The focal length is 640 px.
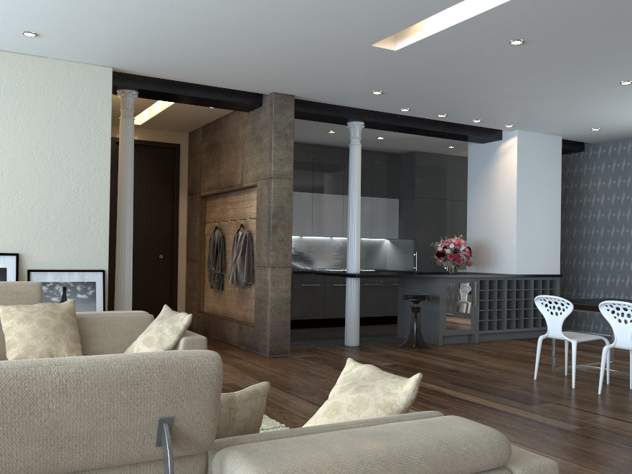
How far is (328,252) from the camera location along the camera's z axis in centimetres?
1109

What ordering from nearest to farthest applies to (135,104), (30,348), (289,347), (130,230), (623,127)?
(30,348) → (130,230) → (289,347) → (135,104) → (623,127)

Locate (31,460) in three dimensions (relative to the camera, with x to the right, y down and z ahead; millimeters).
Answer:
(-610, 479, 1342)

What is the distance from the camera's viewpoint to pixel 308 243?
10897 millimetres

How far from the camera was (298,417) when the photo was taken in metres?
4.56

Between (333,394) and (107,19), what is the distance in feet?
12.6

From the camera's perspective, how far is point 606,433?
14.2 ft

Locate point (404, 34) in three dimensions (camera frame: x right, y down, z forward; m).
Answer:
(0.77, -1.77, 5.58)

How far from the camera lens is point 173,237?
9.62 meters

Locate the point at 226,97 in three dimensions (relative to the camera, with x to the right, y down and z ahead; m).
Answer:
(-1.02, -1.58, 7.21)

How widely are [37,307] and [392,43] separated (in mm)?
3650

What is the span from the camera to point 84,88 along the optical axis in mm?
6159

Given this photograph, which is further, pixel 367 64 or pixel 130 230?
pixel 130 230

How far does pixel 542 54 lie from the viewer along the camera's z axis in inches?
226

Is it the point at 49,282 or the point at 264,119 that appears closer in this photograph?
the point at 49,282

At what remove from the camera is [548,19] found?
490cm

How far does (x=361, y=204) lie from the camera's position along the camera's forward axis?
1101cm

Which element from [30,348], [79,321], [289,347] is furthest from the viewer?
[289,347]

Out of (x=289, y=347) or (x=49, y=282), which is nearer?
(x=49, y=282)

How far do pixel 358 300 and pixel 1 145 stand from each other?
452 cm

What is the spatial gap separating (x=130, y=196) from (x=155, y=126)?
277 cm

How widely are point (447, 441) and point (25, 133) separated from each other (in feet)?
17.7

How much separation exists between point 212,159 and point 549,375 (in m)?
5.10
